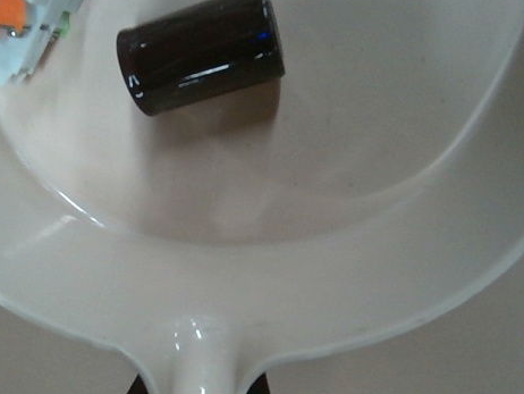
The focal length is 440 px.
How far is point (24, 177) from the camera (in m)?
0.16
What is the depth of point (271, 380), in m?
0.36
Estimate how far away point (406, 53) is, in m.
0.15
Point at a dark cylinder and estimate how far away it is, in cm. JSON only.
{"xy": [214, 48], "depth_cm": 14.2}
